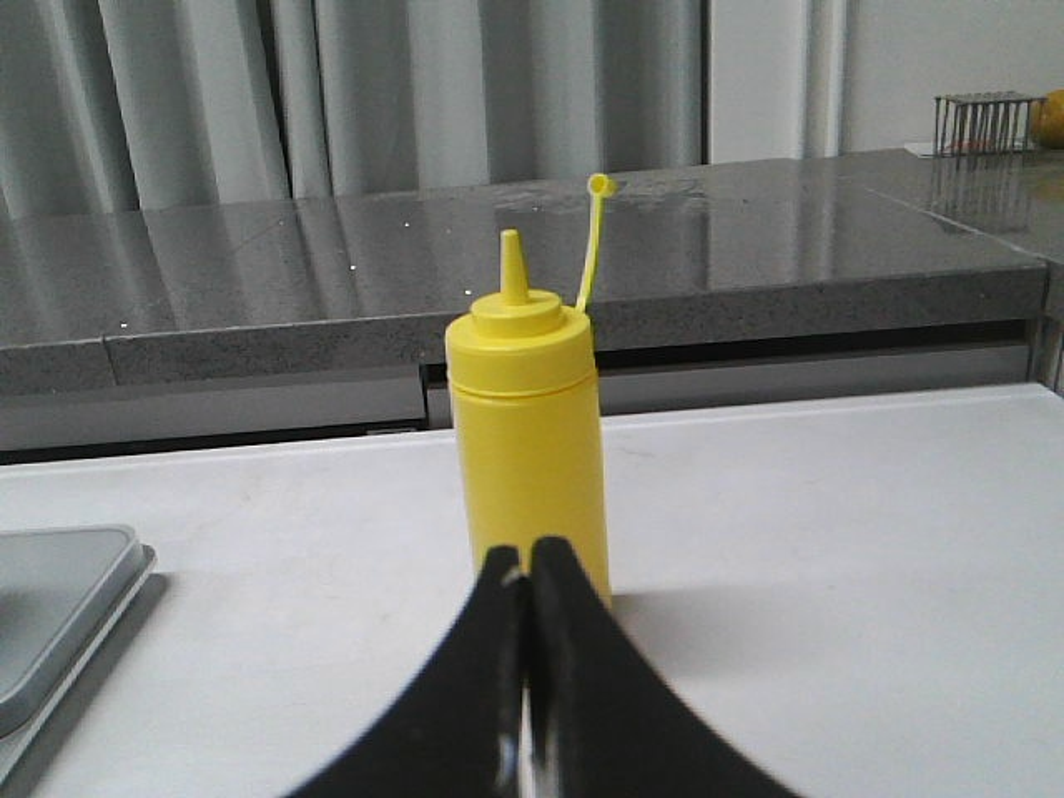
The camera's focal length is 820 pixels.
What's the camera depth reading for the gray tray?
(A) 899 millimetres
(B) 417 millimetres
B
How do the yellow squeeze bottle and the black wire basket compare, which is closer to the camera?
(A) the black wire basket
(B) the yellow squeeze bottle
B
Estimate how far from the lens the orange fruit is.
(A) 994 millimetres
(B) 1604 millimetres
A
